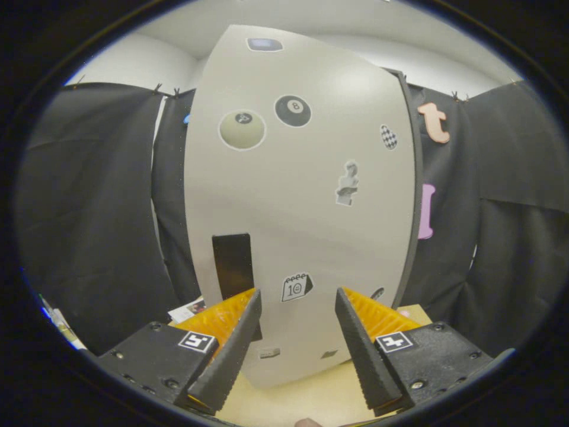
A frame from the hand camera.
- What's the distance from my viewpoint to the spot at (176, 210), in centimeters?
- 90.3 cm from the camera.
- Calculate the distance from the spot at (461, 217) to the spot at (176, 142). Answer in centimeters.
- 165.6 cm or so.
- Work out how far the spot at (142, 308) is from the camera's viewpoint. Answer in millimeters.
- Estimated at 718 mm.
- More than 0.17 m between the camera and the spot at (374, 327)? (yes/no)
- No.
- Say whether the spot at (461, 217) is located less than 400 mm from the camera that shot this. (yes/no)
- No.
